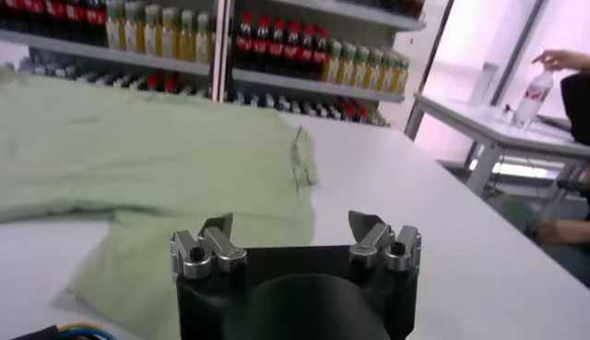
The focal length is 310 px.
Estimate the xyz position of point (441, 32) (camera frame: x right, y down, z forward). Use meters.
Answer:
(0.660, -0.649, 1.403)

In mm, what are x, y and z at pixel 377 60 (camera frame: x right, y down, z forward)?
(303, -433, 1169)

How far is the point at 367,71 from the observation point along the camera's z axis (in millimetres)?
1176

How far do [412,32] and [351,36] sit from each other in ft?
1.207

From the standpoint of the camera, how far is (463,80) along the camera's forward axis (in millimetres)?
2275

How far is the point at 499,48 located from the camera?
2178mm

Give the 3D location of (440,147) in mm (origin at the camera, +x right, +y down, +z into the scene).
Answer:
(1190, -220, 2558)

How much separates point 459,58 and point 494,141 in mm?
1468

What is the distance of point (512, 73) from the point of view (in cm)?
223.5

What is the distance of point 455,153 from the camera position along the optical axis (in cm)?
260.7

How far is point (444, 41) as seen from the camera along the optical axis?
2.109 meters

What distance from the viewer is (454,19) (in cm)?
203.7

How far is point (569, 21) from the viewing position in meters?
2.070

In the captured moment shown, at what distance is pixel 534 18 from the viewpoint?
6.717 ft

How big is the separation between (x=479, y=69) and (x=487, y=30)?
0.892 feet
